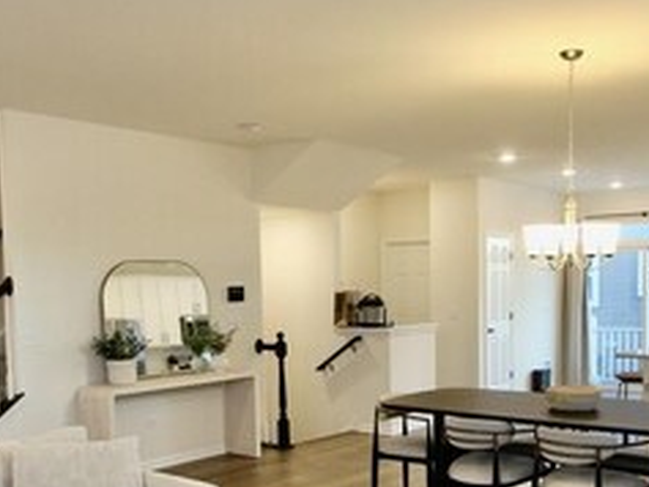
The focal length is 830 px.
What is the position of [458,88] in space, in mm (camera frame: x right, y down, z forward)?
(791, -872, 4935)

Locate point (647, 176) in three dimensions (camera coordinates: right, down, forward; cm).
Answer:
(350, -70, 892)

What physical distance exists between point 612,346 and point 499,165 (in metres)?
3.49

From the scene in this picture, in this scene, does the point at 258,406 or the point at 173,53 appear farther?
the point at 258,406

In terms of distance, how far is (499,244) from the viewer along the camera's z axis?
9151mm

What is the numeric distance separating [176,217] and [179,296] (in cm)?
60

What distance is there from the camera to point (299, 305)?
805cm

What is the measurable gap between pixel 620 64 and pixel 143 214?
3488 mm

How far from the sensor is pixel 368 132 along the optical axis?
631 cm

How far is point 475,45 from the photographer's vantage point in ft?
13.4

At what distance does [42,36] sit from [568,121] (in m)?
3.56

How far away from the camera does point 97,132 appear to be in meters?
6.01

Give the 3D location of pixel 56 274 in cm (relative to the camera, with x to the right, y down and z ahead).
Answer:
(-179, 24, 572)

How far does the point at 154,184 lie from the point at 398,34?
296cm

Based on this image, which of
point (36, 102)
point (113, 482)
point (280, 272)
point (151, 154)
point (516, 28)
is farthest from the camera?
point (280, 272)

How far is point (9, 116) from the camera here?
5.55m

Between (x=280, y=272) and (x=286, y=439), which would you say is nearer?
(x=286, y=439)

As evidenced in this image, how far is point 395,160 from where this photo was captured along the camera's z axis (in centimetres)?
745

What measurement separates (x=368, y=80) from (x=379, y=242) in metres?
5.28

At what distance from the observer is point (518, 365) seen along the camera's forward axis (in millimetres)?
9425

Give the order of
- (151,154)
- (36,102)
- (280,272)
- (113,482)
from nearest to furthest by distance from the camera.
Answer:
(113,482) < (36,102) < (151,154) < (280,272)

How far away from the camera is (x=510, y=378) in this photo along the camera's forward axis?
364 inches

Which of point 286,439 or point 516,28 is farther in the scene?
point 286,439
